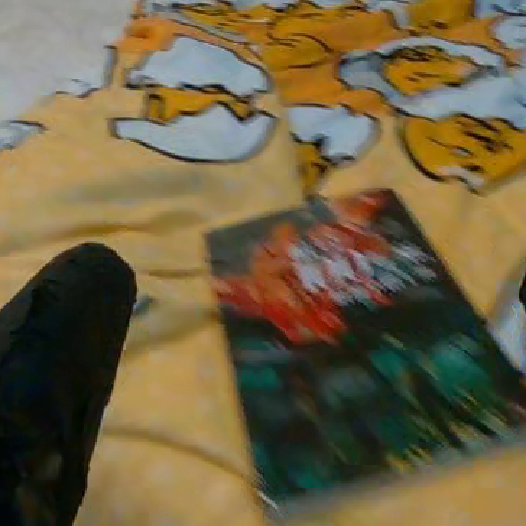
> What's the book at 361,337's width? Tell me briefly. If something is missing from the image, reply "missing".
The book at 361,337 has a width of 0.133 m.
